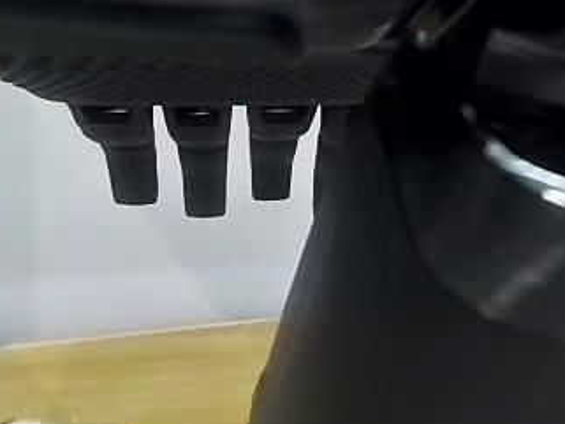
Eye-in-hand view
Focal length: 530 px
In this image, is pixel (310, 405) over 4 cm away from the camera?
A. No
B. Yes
B
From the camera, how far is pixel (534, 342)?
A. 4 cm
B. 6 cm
B
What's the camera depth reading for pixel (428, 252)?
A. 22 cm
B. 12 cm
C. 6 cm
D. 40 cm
C
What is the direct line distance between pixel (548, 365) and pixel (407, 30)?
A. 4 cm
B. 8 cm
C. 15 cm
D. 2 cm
A
